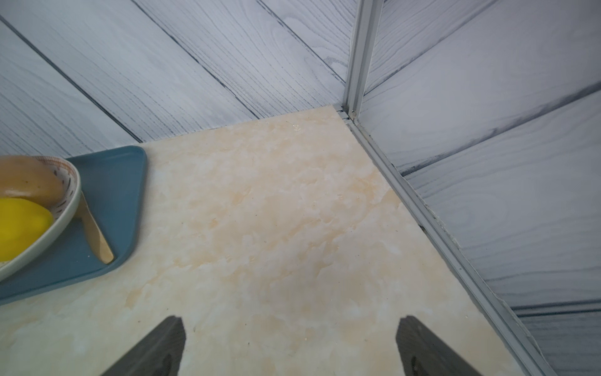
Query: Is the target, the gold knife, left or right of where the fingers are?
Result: Left
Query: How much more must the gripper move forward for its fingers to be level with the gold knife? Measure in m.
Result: 0.135 m
